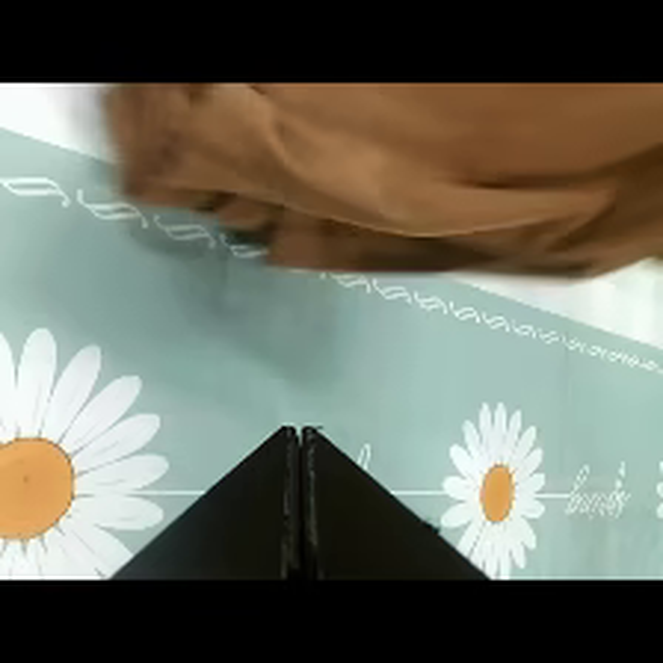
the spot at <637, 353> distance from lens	62.1 cm.
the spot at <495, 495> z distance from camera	47.2 cm.
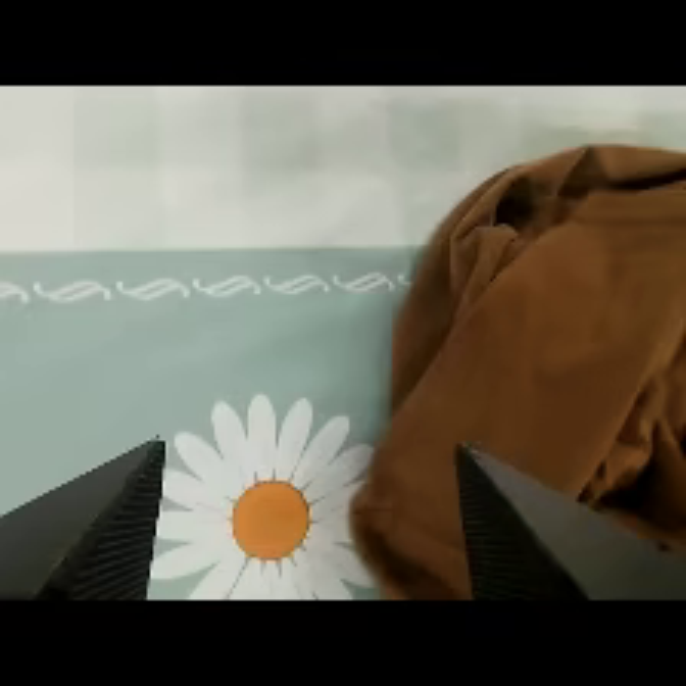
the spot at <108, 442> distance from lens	33.0 cm.
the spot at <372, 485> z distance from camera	36.1 cm.
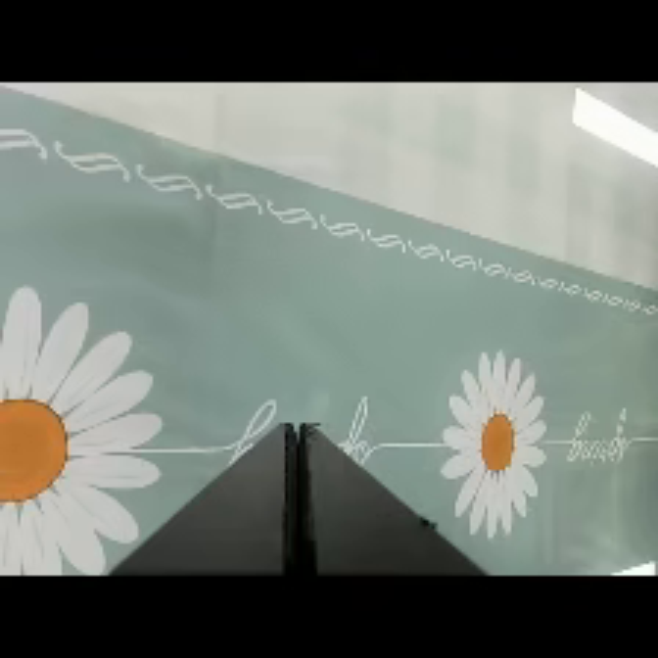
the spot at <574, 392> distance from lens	53.7 cm.
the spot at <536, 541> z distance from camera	49.8 cm.
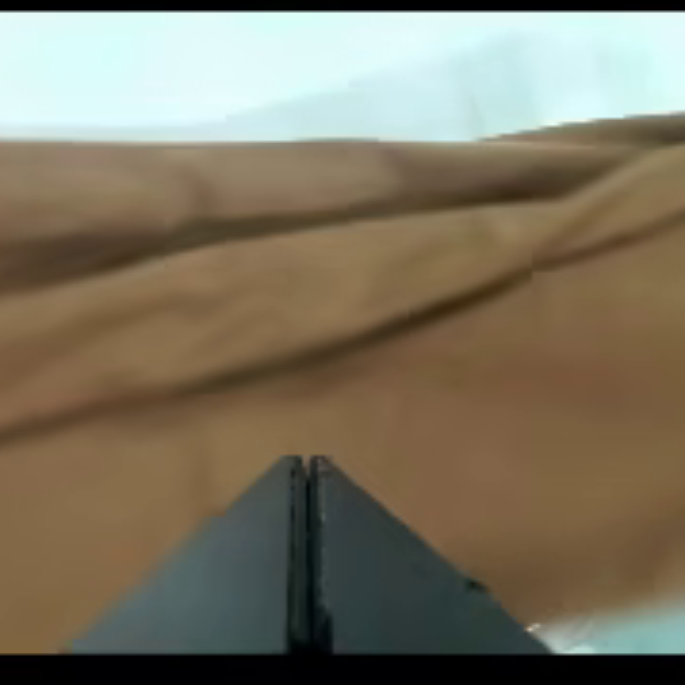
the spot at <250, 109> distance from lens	29.2 cm.
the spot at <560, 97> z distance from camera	36.8 cm.
